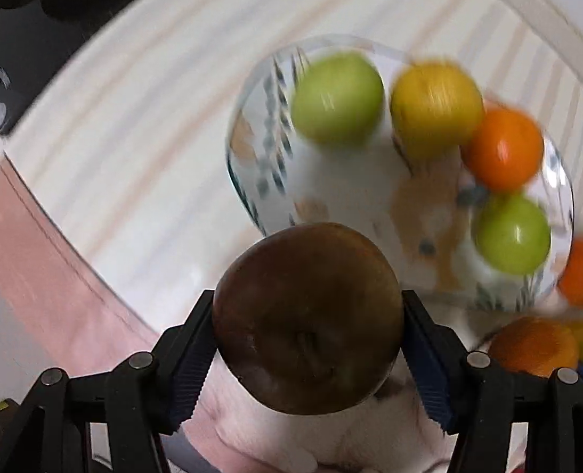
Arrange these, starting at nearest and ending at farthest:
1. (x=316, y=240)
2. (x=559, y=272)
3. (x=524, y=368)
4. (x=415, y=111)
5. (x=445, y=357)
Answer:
(x=445, y=357) < (x=316, y=240) < (x=524, y=368) < (x=415, y=111) < (x=559, y=272)

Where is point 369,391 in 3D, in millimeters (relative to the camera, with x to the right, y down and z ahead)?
(24, 50, 93)

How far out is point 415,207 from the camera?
21.1 centimetres

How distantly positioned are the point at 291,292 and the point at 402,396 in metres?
0.175

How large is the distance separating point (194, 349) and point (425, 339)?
0.208ft

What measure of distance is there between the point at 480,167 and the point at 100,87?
29.0 cm

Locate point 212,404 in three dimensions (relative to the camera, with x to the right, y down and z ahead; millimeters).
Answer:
(-54, 114, 197)

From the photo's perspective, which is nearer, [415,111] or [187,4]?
[415,111]

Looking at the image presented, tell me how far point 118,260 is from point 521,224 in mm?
265

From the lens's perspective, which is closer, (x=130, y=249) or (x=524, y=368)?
(x=524, y=368)

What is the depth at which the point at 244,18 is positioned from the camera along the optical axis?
0.221 meters

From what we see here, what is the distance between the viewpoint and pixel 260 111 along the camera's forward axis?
0.194m

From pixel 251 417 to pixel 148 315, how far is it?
0.097 m

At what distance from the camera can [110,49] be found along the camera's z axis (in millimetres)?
211

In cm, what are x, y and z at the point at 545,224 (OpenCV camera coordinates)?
(16.4, -0.4, 16.6)

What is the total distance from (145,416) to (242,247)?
0.506 feet

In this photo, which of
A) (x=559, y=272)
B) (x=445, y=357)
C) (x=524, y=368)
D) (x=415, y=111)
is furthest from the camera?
(x=559, y=272)

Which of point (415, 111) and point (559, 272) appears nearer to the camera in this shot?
point (415, 111)

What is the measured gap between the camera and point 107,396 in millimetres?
59

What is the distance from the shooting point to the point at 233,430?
197mm

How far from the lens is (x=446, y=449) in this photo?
20.4 centimetres

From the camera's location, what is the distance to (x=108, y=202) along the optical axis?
7.99 inches

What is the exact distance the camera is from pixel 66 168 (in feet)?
0.662
